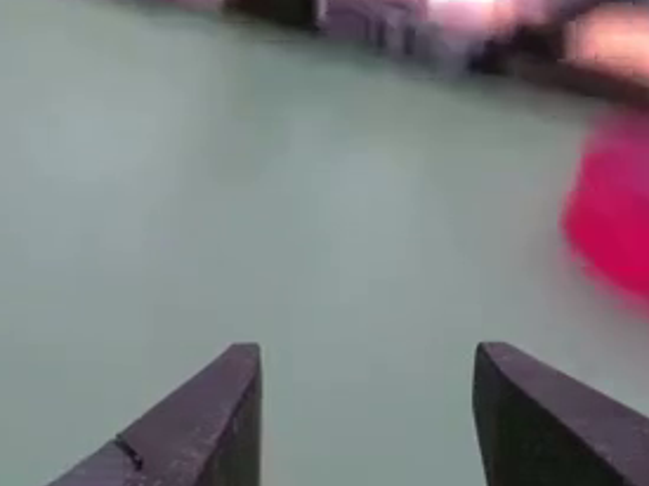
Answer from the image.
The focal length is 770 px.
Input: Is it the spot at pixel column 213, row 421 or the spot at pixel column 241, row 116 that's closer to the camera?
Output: the spot at pixel column 213, row 421
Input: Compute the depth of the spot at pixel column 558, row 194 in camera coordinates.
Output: approximately 47.9 centimetres
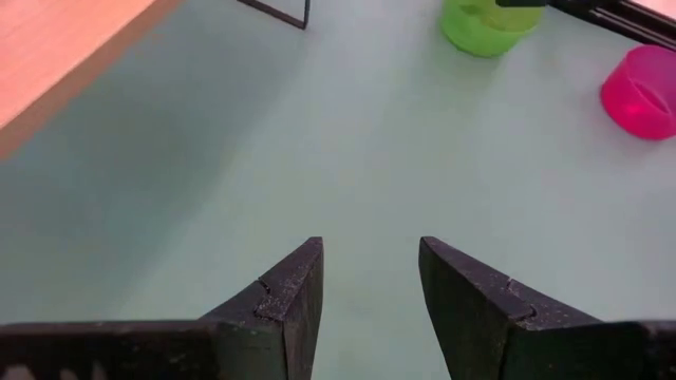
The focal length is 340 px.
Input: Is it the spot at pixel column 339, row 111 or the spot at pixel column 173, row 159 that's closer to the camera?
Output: the spot at pixel column 173, row 159
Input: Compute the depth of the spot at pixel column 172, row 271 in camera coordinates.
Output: approximately 26.1 centimetres
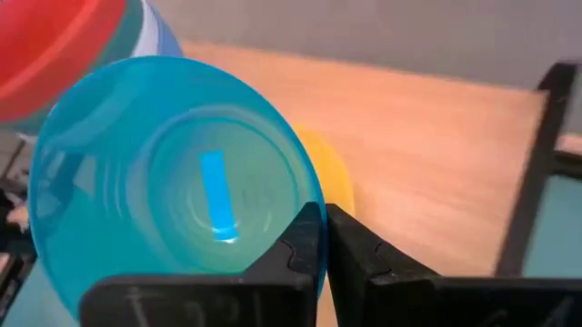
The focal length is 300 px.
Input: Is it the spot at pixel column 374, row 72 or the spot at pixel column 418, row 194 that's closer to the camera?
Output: the spot at pixel column 418, row 194
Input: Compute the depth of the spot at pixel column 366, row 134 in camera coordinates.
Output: approximately 22.8 centimetres
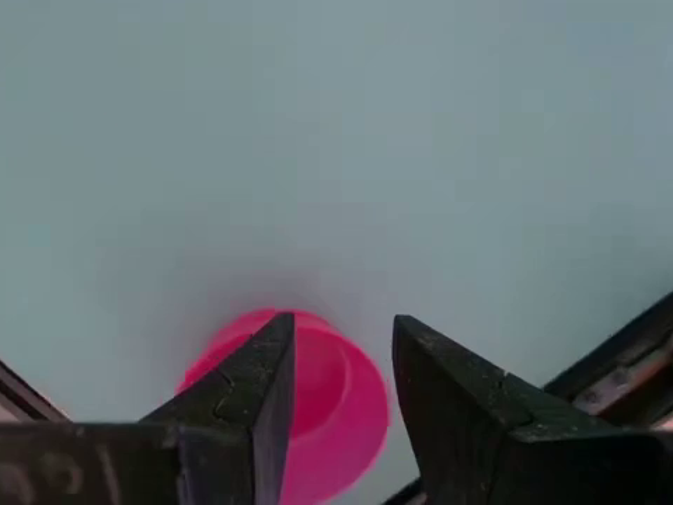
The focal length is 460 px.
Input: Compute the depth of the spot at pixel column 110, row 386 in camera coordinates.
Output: approximately 25.4 centimetres
